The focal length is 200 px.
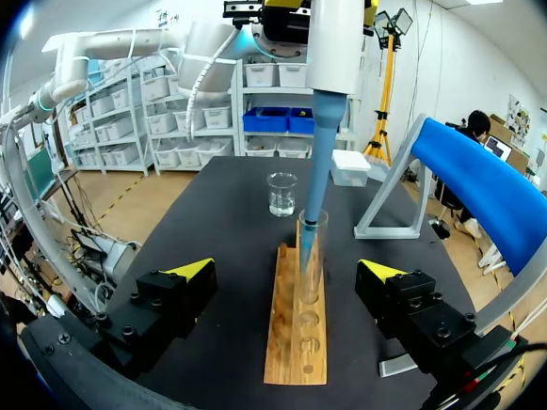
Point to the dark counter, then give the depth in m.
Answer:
(227,236), 0.408 m

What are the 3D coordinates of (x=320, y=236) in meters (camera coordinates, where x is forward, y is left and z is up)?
(0.142, -0.034, -0.023)

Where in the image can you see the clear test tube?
(311, 256)

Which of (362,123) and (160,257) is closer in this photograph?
(160,257)

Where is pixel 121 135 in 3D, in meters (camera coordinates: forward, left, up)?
(2.110, 2.206, 0.933)

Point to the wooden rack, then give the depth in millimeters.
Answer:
(297,349), 157 millimeters

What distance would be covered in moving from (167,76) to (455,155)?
2.311 m

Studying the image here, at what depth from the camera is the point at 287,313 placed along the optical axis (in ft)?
0.831

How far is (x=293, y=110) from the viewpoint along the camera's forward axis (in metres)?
1.992

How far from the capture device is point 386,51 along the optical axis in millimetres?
1434

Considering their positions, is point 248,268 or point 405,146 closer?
point 405,146

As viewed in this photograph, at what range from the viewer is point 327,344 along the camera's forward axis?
0.729 ft

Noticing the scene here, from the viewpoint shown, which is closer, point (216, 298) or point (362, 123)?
point (216, 298)

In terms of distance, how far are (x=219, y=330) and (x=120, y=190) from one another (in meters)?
2.594

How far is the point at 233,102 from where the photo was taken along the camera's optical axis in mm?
1670

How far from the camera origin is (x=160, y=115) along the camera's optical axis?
1741 millimetres

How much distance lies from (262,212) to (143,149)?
2596 mm

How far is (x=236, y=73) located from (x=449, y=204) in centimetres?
214.6

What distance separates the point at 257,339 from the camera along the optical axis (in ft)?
0.774

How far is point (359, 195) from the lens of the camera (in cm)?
52.0
